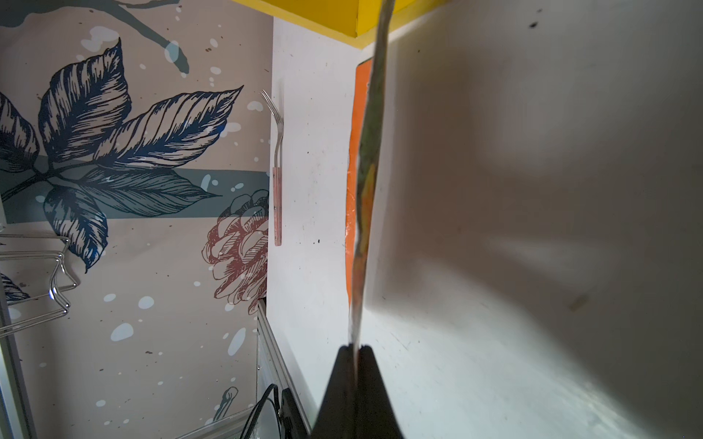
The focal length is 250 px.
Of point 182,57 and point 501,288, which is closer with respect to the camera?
point 501,288

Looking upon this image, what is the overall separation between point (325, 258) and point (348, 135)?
0.387 ft

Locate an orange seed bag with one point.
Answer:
(365, 171)

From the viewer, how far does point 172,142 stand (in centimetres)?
41.3

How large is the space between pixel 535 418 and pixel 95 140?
0.56 meters

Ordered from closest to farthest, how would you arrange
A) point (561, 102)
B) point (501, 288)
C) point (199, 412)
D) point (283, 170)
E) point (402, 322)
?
point (561, 102) → point (501, 288) → point (402, 322) → point (283, 170) → point (199, 412)

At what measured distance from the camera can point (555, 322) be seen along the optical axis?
9.0 centimetres

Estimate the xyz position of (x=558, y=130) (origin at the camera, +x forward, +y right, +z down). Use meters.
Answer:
(0.086, 0.072, -0.028)

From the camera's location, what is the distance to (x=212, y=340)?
535 millimetres

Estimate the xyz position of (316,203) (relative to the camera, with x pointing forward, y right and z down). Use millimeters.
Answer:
(273, -40, -13)

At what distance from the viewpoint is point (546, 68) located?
0.09m

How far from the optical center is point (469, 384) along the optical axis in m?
0.12

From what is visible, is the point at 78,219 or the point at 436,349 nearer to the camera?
the point at 436,349

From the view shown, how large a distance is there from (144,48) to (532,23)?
49.5 centimetres

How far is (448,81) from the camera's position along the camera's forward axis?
0.12m

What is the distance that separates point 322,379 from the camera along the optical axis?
0.28m

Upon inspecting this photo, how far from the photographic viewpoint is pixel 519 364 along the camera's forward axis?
103 millimetres

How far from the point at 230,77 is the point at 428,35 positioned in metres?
0.41
